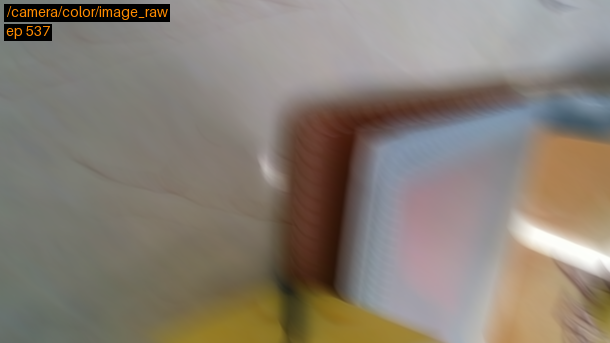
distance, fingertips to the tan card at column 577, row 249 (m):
0.076
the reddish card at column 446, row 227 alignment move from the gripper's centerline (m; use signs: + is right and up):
[0.033, 0.016]
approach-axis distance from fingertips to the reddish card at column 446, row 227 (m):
0.009
